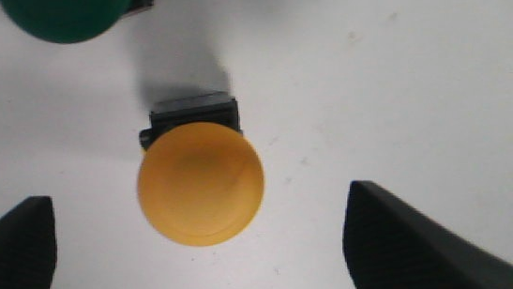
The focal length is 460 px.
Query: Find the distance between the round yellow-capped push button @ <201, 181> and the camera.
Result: 143 mm.
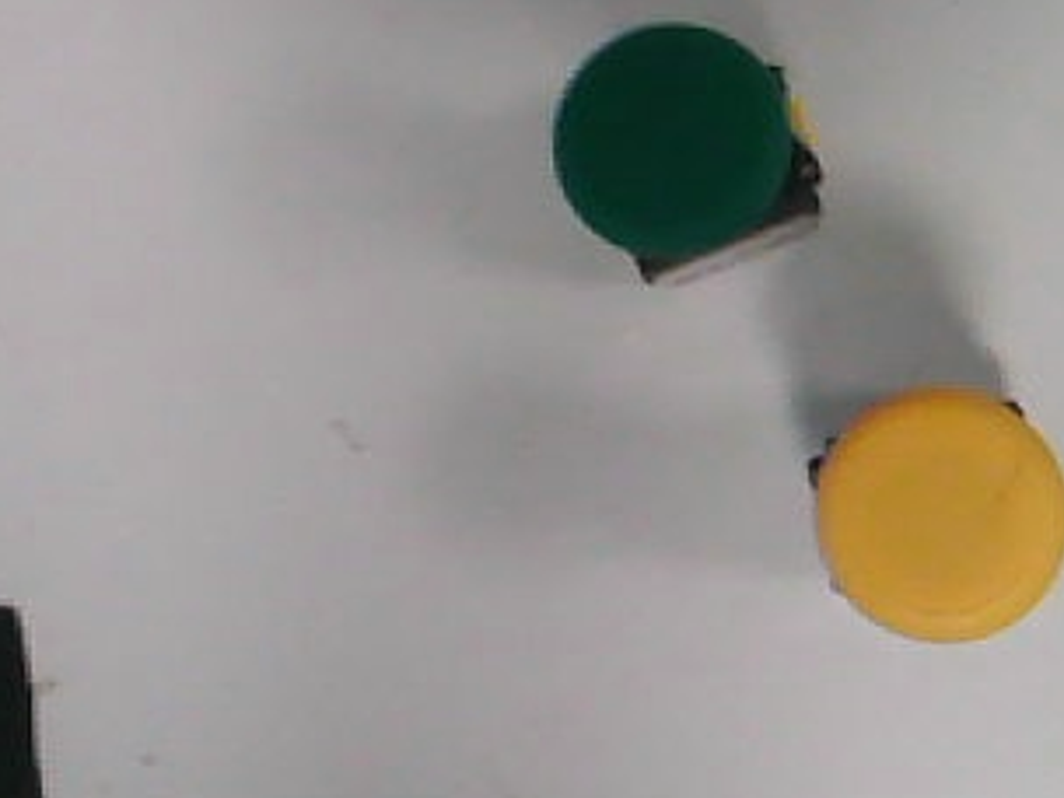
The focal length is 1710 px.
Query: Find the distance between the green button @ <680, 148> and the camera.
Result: 280 mm.
